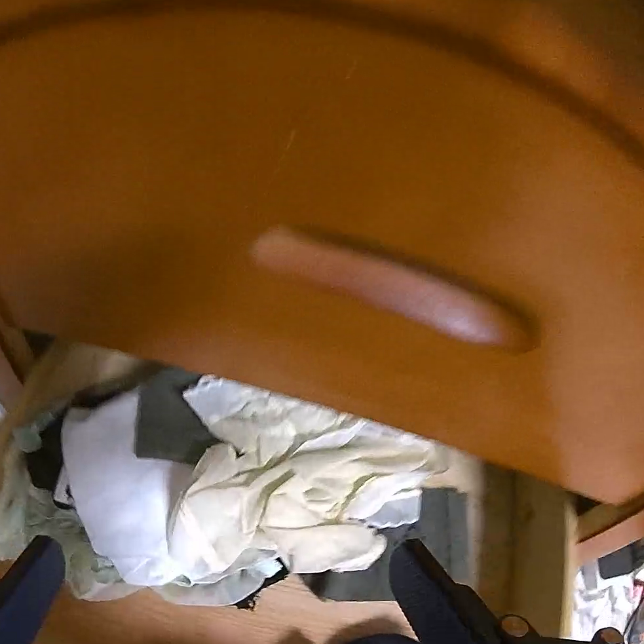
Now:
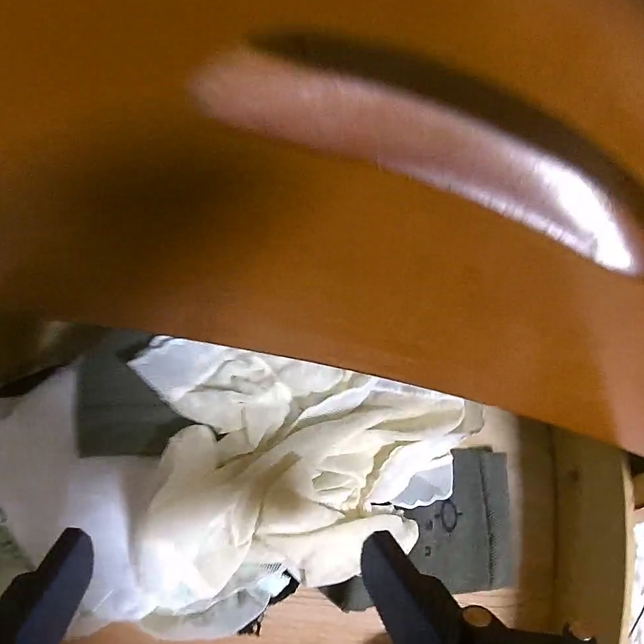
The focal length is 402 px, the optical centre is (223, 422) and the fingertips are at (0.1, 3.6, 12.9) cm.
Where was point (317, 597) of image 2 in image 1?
[299, 586]
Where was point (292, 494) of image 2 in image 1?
[288, 499]
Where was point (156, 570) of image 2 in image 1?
[183, 545]
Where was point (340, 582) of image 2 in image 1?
[319, 572]
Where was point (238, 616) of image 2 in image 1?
[239, 590]
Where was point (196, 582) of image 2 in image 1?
[212, 558]
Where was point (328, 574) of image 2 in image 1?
[310, 564]
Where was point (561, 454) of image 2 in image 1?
[521, 498]
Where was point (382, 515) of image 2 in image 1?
[356, 527]
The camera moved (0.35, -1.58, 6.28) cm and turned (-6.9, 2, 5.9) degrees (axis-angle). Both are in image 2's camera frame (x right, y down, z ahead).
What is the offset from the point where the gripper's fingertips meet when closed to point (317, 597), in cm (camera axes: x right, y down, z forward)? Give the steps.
Same point in image 1: (299, 586)
Lens distortion: large, but it has little effect on this depth
Corrected for the turn = (299, 586) rotated by (6.9, -2, -5.9) degrees = (295, 524)
Disparity in y = 524 - 597 = -73 px
Pixels from centre = 524 - 422 = 102 px
Depth = (focal length * move down - pixels from centre * move ahead) / disparity = (402 * (-1.58) - 102 * 6.28) / (-73) = (-635.16 - 640.56) / (-73) = -1275.72 / (-73) = 17.5 cm
Right of the camera: about 4.5 cm
Down from the camera: about 8.3 cm
From the fingertips = (right, down, depth) - fingertips = (4.5, 8.3, 17.5) - (0.1, 3.6, 12.9) = (4.4, 4.7, 4.6) cm
Would closing now pinch that exact spot? no
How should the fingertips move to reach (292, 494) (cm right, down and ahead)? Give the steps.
Same point in image 1: (288, 499)
Lens distortion: small
Corrected for the turn = (288, 499) rotated by (6.9, -2, -5.9) degrees = (278, 443)
Disparity in y = 443 - 494 = -51 px
Pixels from centre = 443 - 422 = 21 px
Depth = (focal length * move down - pixels from centre * move ahead) / disparity = (402 * (-1.58) - 21 * 6.28) / (-51) = (-635.16 - 131.88) / (-51) = -767.04 / (-51) = 15.0 cm
Right of the camera = (x - centre x) * depth / focal length = (292 - 223) * 15.0 / 402 = 2.6 cm
Down from the camera = (y - centre y) * depth / focal length = (494 - 422) * 15.0 / 402 = 2.7 cm
From the fingertips = (right, down, depth) - fingertips = (2.6, 2.7, 15.0) - (0.1, 3.6, 12.9) = (2.5, -0.9, 2.1) cm
Would closing now pinch that exact spot? no
